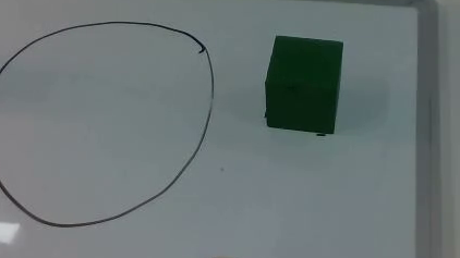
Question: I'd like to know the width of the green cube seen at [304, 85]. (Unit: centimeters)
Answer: 5.0 centimeters

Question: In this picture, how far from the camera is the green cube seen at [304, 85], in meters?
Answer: 0.445 meters

